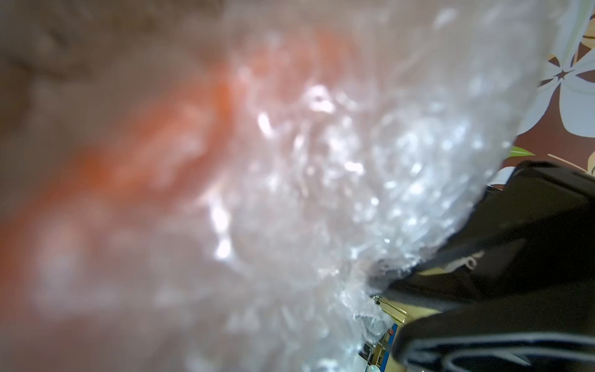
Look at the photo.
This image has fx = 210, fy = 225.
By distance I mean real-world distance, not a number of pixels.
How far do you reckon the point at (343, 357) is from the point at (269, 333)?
4.0cm

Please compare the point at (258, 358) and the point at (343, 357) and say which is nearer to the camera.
the point at (258, 358)

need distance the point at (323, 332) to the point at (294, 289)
1.9cm

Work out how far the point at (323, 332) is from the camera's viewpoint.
7.1cm

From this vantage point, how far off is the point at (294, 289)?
6.7cm

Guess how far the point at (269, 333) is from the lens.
6.3cm

